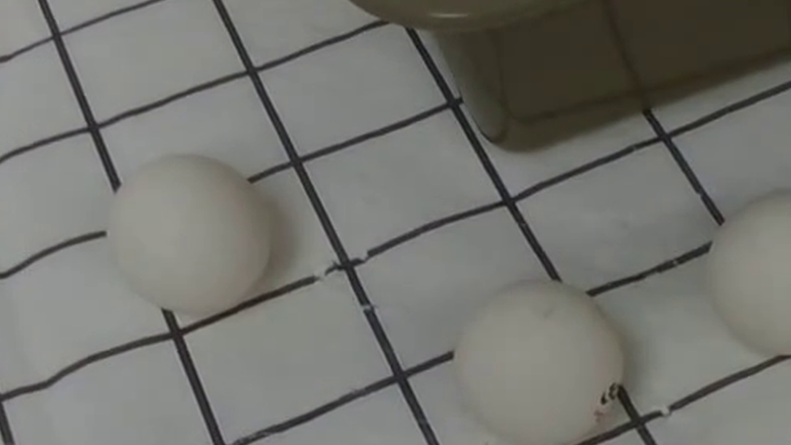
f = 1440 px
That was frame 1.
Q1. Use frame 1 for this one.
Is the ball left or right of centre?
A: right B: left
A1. B: left

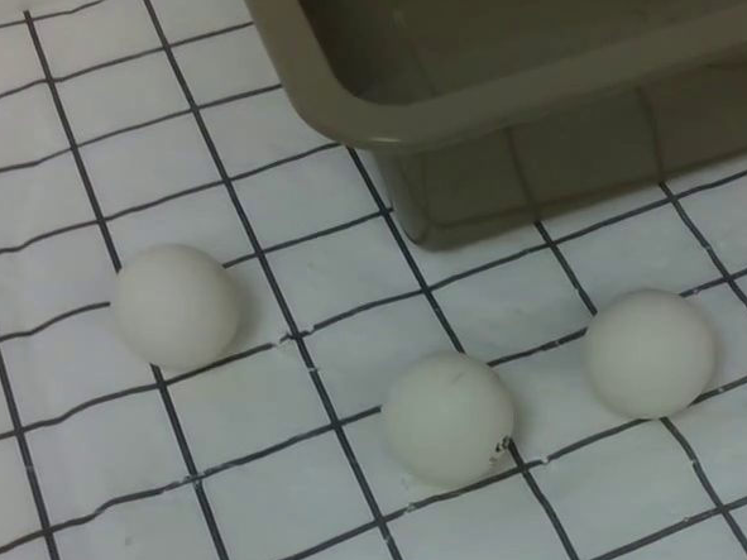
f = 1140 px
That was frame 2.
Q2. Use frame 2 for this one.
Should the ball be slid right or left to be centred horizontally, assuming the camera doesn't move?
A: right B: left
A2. B: left

